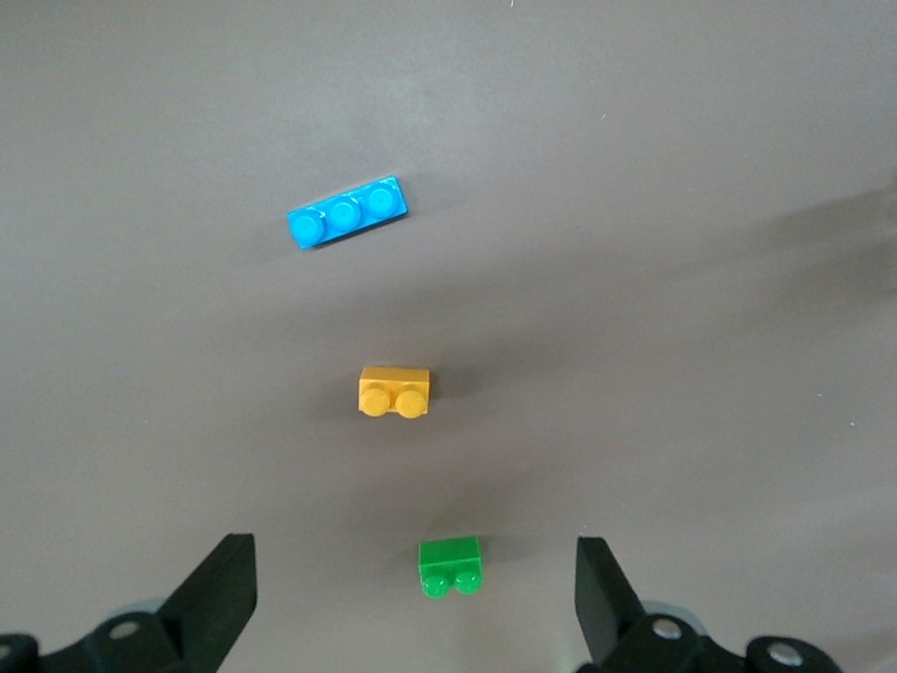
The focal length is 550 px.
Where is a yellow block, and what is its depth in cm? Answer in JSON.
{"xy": [394, 391], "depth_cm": 48.5}
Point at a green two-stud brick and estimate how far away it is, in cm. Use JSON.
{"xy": [449, 568], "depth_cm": 53.7}
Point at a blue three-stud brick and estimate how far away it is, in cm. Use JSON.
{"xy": [346, 213], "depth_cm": 42.9}
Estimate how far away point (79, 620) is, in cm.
58.0
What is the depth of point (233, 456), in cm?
53.8
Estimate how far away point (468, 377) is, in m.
0.529
